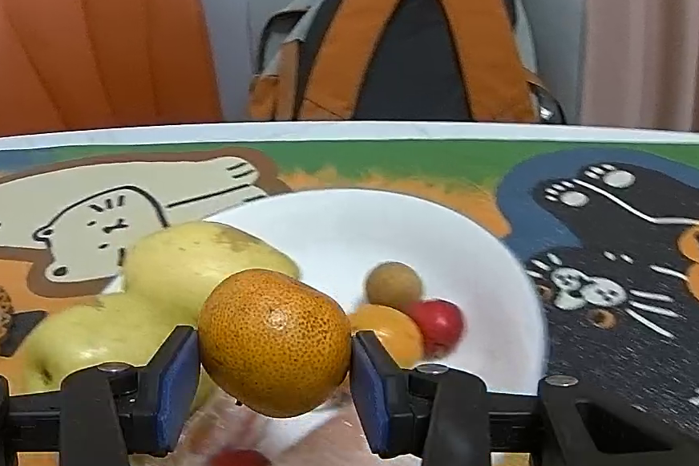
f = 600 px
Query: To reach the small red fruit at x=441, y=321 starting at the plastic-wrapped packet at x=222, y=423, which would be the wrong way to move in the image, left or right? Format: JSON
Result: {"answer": "left"}
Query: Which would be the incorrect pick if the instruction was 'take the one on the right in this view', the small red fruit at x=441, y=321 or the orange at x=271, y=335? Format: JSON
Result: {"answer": "the orange"}
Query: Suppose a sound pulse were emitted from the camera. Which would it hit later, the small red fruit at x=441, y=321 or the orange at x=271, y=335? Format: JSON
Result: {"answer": "the small red fruit"}
